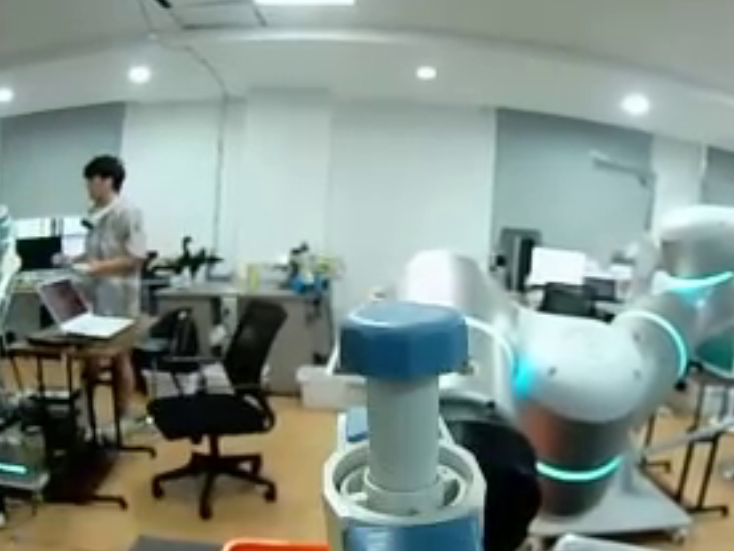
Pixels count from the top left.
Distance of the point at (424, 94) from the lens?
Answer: 5085 millimetres.
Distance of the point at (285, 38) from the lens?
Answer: 3620 millimetres.
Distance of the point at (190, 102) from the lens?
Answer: 5294 millimetres.
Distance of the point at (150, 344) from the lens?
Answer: 3245 millimetres.
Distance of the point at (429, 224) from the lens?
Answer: 5359 millimetres.
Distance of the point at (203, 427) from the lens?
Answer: 2266 millimetres.
